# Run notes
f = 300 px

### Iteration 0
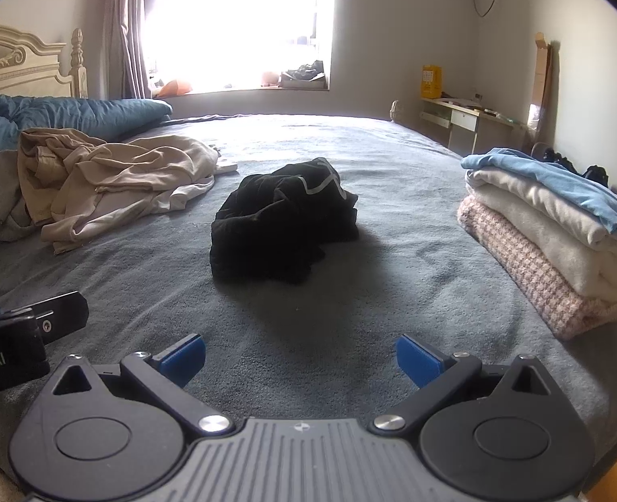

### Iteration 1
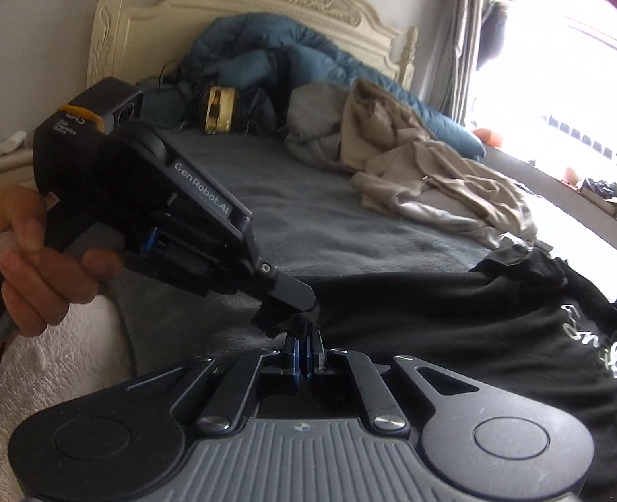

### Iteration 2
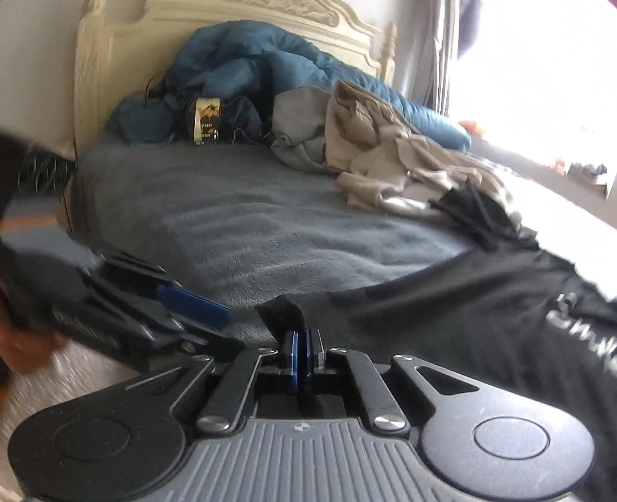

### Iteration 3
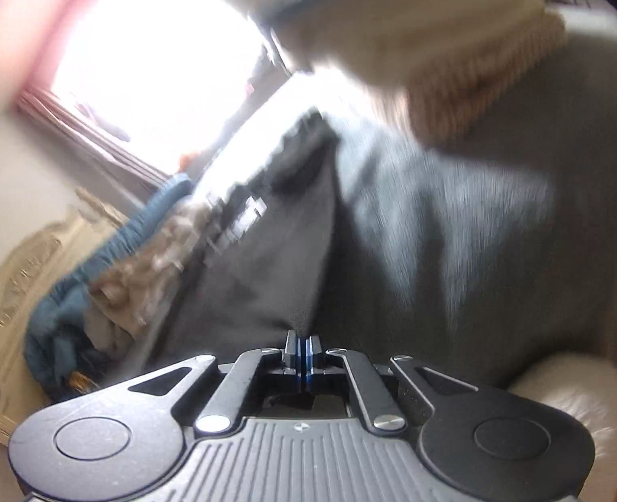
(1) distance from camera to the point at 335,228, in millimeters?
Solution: 272
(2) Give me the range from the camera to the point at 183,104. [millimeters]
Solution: 2393
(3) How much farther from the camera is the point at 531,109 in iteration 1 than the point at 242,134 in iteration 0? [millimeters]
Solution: 852
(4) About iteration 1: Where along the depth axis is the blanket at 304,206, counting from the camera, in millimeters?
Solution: 392
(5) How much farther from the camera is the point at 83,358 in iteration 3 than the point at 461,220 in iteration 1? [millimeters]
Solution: 467
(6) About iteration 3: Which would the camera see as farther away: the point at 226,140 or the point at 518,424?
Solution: point at 226,140
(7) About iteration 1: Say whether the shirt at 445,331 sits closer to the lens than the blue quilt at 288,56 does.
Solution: Yes
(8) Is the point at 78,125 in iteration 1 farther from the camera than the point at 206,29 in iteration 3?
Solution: No
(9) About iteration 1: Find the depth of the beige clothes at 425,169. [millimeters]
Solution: 552
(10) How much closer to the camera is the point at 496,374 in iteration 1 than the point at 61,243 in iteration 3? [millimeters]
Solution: 1282
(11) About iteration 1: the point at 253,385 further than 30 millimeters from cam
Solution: Yes
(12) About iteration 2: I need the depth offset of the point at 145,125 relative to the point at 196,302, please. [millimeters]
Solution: 550
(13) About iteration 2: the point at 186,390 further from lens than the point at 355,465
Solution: Yes
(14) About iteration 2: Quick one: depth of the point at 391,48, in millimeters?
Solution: 1643
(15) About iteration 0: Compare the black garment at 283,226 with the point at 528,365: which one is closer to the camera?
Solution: point at 528,365
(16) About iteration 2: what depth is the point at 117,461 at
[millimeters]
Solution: 38
